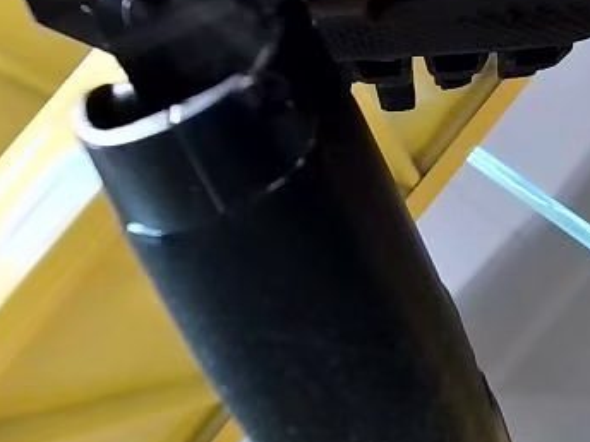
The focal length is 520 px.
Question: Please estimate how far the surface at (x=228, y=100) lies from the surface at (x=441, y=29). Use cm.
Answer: About 3.3 centimeters apart.

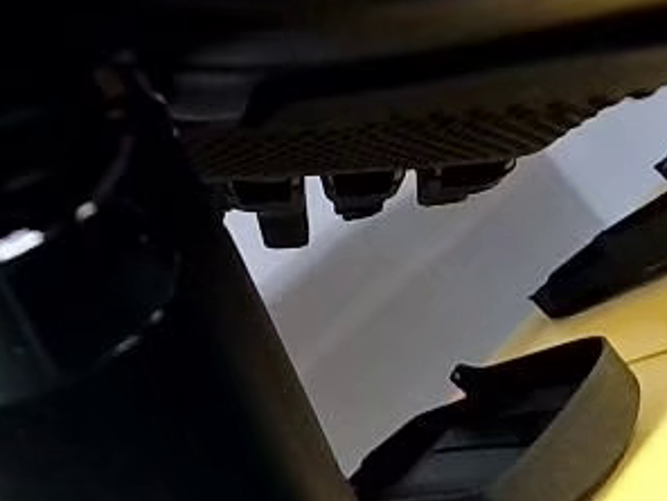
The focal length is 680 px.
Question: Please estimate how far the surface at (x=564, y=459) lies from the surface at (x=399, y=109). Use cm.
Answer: About 29.9 centimeters apart.

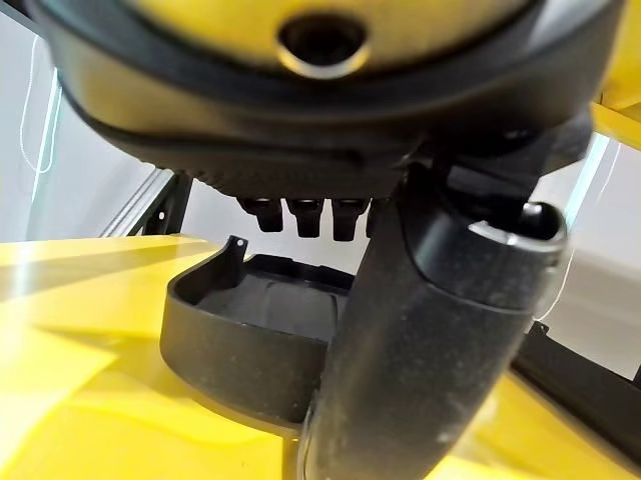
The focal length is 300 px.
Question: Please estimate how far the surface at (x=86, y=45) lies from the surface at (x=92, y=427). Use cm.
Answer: About 12.5 centimeters apart.

